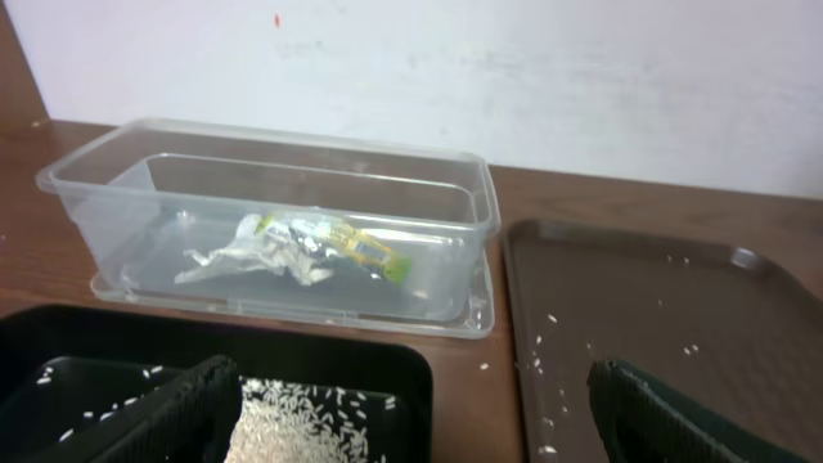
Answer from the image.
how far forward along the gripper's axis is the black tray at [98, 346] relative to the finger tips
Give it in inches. 5.7
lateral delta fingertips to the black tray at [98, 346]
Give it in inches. left 8.4
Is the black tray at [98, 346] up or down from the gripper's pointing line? down
